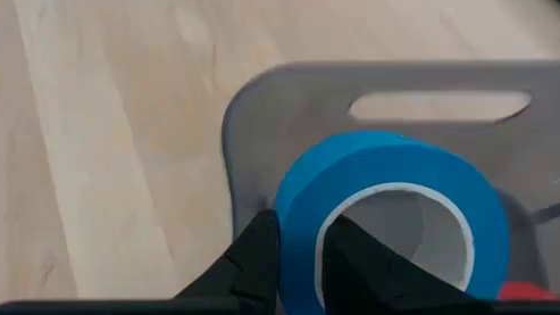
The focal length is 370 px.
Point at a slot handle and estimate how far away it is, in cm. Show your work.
Pixel: (440, 105)
Edge pixels: (350, 106), (526, 106)
Span in pixels = 526 − 350 = 176 px
Physical span ≈ 9.2 cm
Depth = focal length × physical span ÷ span in pixels = 370 × 9.2 ÷ 176 = 19.3 cm
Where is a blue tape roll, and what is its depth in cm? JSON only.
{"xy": [394, 215], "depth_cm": 11.0}
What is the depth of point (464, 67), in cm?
20.4
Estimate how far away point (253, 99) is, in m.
0.201
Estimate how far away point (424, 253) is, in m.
0.110
